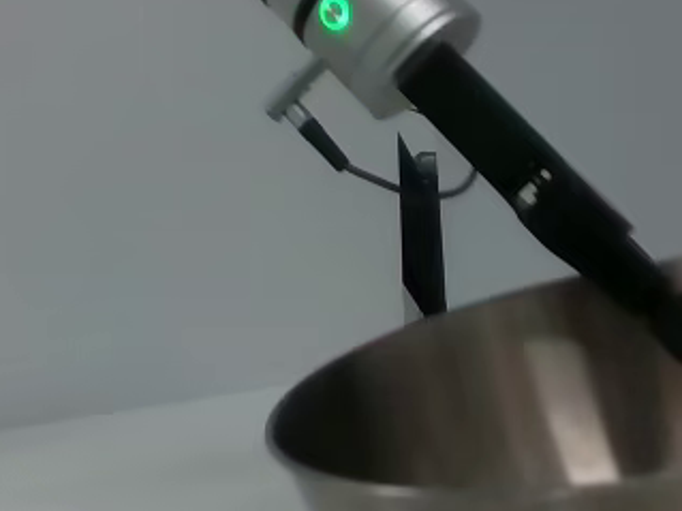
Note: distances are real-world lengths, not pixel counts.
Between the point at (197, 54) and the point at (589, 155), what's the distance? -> 28.3 centimeters
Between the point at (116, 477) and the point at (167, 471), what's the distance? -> 3.0 centimeters
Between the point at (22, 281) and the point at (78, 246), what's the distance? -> 4.6 centimeters
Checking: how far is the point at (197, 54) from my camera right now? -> 92.4 centimeters
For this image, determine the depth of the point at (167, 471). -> 75.4 centimeters
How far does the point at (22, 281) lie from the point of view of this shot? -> 87.3 centimeters
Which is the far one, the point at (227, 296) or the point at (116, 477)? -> the point at (227, 296)
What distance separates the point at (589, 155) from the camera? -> 86.7 centimeters
